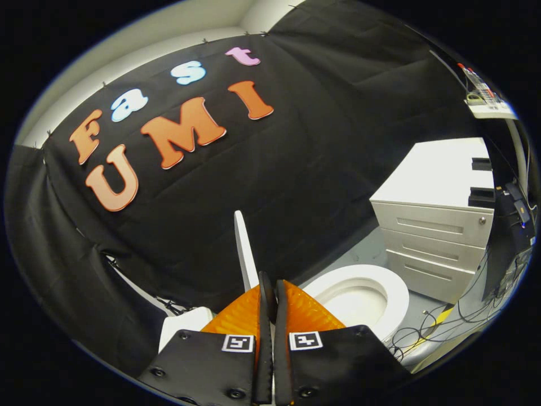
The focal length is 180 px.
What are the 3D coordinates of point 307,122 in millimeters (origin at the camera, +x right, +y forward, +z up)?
(231, 1050, 584)

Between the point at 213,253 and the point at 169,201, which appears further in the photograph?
the point at 213,253

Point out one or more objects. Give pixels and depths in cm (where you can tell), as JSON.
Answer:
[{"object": "grey floor", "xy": [418, 310]}, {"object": "white drawer cabinet", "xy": [435, 225]}, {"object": "white block", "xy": [185, 323]}, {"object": "small white shelf", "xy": [485, 110]}, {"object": "toilet lid", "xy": [244, 248]}, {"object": "black cloth wall", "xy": [300, 169], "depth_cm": 107.9}]

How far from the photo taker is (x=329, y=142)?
43.70 inches

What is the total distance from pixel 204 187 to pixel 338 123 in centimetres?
98.7

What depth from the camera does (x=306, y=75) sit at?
39.16 inches

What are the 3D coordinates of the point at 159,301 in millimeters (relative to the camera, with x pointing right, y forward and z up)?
(-788, 941, -786)

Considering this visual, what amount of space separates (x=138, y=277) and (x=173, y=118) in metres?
1.134

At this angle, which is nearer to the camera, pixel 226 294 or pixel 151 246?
pixel 151 246

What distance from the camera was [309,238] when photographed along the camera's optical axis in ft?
3.922

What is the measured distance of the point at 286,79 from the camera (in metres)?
0.976

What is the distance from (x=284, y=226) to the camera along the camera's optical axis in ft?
3.644

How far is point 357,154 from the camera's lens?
118.1 cm

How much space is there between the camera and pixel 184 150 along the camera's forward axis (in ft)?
2.799

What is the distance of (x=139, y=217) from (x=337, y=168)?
1.258 metres

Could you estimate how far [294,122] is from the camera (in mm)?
1027

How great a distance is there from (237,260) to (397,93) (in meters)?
1.631
